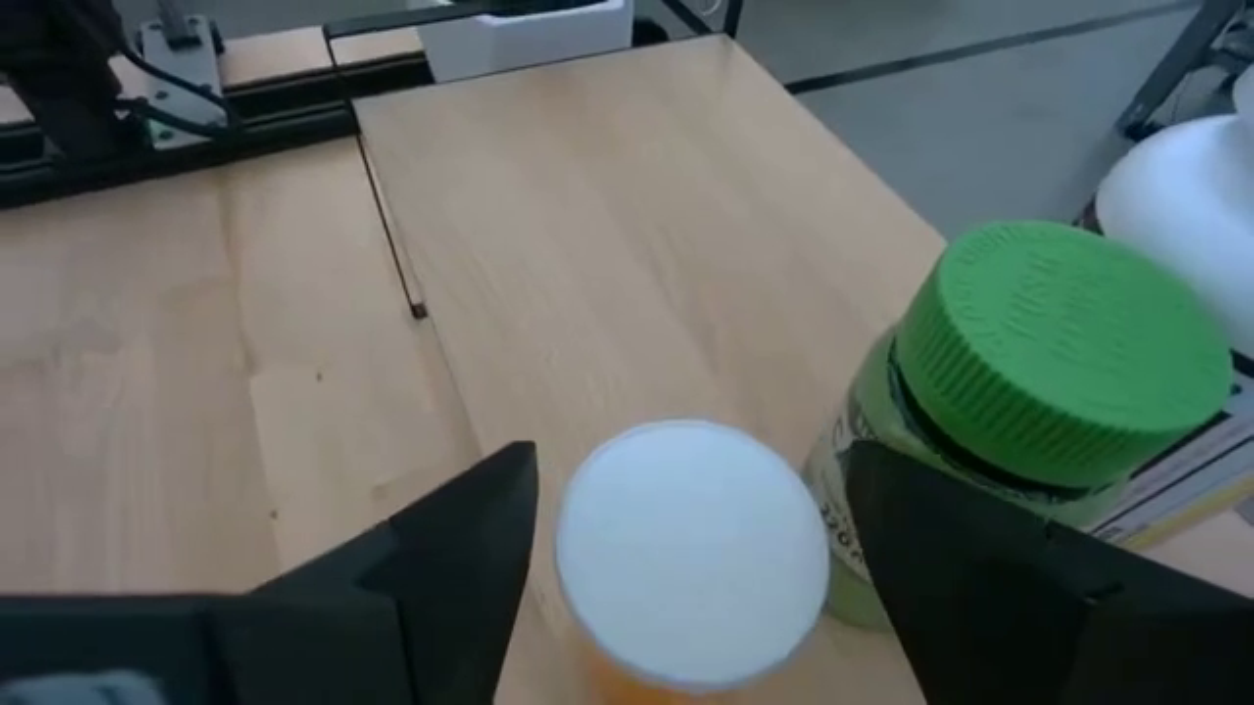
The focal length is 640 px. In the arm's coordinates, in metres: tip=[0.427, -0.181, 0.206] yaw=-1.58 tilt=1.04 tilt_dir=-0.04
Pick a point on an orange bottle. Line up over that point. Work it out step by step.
Orange bottle: at (684, 559)
Spot straight below the gripper: (689, 470)
Gap right in the image ≈ -0.002 m
Gap up in the image ≈ -0.016 m
Image right, in the arm's axes = (cos(yaw), sin(yaw)) = (cos(-1.58), sin(-1.58)) = (-0.009, -1.000)
Image up, in the arm's axes = (-sin(yaw), cos(yaw)) = (1.000, -0.009)
Move = gap right * image right + gap up * image up = -0.002 * (-0.009, -1.000) + (-0.016) * (1.000, -0.009) = (-0.016, 0.002) m
Target = tip + move = (0.427, -0.181) + (-0.016, 0.002) = (0.411, -0.179) m
Length of the move = sqrt((-0.016)^2 + 0.002^2) = 0.016 m
Lined up before the move (within 0.02 m)? 0.016 < 0.02, so yes
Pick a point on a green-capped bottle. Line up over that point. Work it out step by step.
Green-capped bottle: at (1039, 392)
Spot straight below the gripper: (689, 470)
Gap right in the image ≈ 0.046 m
Gap up in the image ≈ -0.003 m
Image right, in the arm's axes = (cos(yaw), sin(yaw)) = (cos(-1.58), sin(-1.58)) = (-0.009, -1.000)
Image up, in the arm's axes = (-sin(yaw), cos(yaw)) = (1.000, -0.009)
Move = gap right * image right + gap up * image up = 0.046 * (-0.009, -1.000) + (-0.003) * (1.000, -0.009) = (-0.003, -0.046) m
Target = tip + move = (0.427, -0.181) + (-0.003, -0.046) = (0.424, -0.227) m
Length of the move = sqrt((-0.003)^2 + (-0.046)^2) = 0.046 m
Lined up before the move (within 0.02 m)? 0.046 >= 0.02, so no
